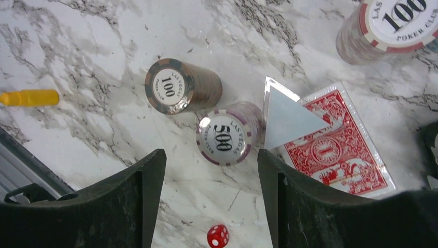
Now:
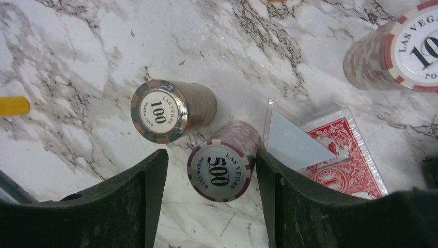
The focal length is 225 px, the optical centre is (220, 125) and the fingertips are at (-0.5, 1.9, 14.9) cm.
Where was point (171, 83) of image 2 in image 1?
[178, 61]
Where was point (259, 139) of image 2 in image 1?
[261, 115]
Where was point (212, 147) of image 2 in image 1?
[219, 116]
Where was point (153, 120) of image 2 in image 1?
[164, 94]
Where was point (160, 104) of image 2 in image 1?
[169, 80]
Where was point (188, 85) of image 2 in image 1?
[194, 66]
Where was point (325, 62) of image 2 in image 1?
[319, 42]
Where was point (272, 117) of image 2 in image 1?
[270, 93]
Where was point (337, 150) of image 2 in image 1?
[331, 120]
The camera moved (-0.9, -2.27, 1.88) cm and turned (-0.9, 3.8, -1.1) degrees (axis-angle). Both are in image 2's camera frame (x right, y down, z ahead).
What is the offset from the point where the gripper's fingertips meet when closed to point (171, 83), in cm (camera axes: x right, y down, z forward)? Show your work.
Match in image 1: (178, 61)
Lens distortion: small
Without the rotation = (178, 61) rotated by (0.9, -3.8, 1.1) degrees = (163, 55)
Shift in y = 55 − 83 = -28 px
Pixels from centre = 55 − 125 = -70 px
Depth = (focal length × move down − pixels from centre × move ahead) / shift = (225 × (-2.27) − (-70) × 1.88) / (-28) = (-510.75 − (-131.6)) / (-28) = -379.15 / (-28) = 13.5 cm
Right of the camera = (x − centre x) × depth / focal length = (171 − 220) × 13.5 / 225 = -2.9 cm
Down from the camera = (y − centre y) × depth / focal length = (83 − 125) × 13.5 / 225 = -2.5 cm
From the fingertips = (right, down, depth) − fingertips = (-2.9, -2.5, 13.5) − (-0.5, 1.9, 14.9) = (-2.4, -4.4, -1.4) cm
Would the fingertips close on that exact spot? no
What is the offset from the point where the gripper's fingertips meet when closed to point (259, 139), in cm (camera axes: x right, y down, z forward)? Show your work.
Match in image 1: (261, 115)
Lens distortion: small
Without the rotation = (261, 115) rotated by (0.9, -3.8, 1.1) degrees = (246, 112)
Shift in y = 112 − 139 = -27 px
Pixels from centre = 112 − 125 = -13 px
Depth = (focal length × move down − pixels from centre × move ahead) / shift = (225 × (-2.27) − (-13) × 1.88) / (-27) = (-510.75 − (-24.44)) / (-27) = -486.31 / (-27) = 18.0 cm
Right of the camera = (x − centre x) × depth / focal length = (259 − 220) × 18.0 / 225 = 3.1 cm
Down from the camera = (y − centre y) × depth / focal length = (139 − 125) × 18.0 / 225 = 1.1 cm
From the fingertips = (right, down, depth) − fingertips = (3.1, 1.1, 18.0) − (-0.5, 1.9, 14.9) = (3.6, -0.8, 3.1) cm
Would the fingertips close on that exact spot? no
